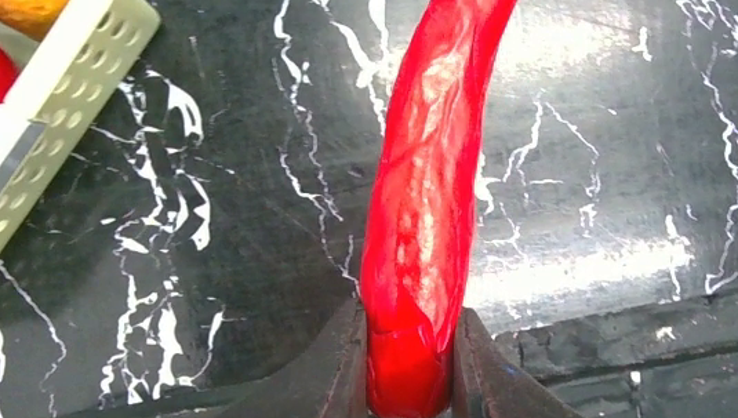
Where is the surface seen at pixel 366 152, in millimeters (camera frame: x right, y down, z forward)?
(-1, -27, 295)

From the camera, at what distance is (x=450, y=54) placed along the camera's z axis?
133 mm

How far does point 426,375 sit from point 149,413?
8.68 inches

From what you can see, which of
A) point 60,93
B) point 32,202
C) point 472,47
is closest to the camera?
point 472,47

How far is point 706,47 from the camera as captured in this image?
0.290 m

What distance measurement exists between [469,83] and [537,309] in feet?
0.632

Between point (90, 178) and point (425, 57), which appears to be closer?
point (425, 57)

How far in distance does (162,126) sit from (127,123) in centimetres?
1.6

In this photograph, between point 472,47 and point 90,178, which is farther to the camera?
point 90,178

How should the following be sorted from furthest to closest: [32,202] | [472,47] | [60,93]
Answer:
[32,202], [60,93], [472,47]

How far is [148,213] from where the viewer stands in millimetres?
297

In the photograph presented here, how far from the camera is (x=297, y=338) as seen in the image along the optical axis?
29.9cm

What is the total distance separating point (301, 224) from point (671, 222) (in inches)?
7.41

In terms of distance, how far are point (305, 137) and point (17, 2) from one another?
12.4 centimetres

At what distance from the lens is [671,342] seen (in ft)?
0.988

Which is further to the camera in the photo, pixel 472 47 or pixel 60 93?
pixel 60 93

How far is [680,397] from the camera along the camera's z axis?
0.990ft

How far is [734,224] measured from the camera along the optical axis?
0.294 m

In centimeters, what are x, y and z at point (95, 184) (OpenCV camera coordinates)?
(-12.9, -1.1, 29.6)

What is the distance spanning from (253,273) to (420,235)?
0.184 m

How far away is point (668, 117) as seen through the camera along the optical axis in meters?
0.292

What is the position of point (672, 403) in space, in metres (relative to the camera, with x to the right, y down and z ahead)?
(0.164, 0.105, 0.302)

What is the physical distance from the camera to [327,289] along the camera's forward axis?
298 mm
